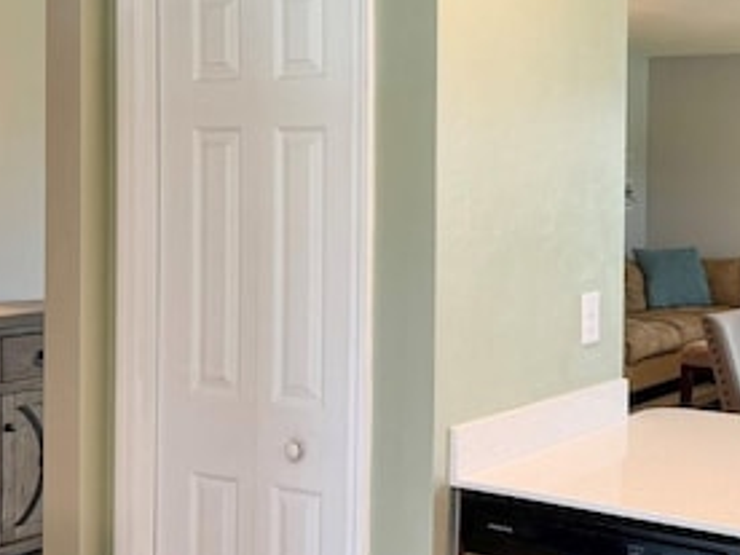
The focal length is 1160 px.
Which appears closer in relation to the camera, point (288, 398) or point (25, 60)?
point (288, 398)

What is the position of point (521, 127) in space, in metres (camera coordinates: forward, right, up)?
(2.47, 0.32, 0.32)

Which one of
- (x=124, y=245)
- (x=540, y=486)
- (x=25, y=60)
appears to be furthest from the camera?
(x=25, y=60)

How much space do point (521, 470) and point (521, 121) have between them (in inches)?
28.8

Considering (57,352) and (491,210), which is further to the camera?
(57,352)

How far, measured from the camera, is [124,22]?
269 centimetres

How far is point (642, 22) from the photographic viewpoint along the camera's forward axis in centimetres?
714

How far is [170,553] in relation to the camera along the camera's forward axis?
8.93 ft

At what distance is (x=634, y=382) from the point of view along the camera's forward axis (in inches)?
278

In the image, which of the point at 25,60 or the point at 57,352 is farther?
the point at 25,60

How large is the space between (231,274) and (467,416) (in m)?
0.60

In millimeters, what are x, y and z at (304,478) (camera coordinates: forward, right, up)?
(2483, -128, -412)

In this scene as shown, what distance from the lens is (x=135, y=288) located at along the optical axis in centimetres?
272

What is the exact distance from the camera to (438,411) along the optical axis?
230cm

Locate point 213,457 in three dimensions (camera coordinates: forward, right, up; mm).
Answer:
(2636, -330, -386)

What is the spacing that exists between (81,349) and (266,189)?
62 cm

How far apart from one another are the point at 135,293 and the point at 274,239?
1.33 ft

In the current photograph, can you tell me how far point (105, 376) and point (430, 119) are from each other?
105 centimetres

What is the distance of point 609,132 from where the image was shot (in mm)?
2761

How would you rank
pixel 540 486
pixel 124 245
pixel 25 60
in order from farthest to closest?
1. pixel 25 60
2. pixel 124 245
3. pixel 540 486

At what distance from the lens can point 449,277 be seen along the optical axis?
7.51 ft

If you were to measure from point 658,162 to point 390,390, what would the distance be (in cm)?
725

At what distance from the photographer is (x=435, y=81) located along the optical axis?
87.8 inches
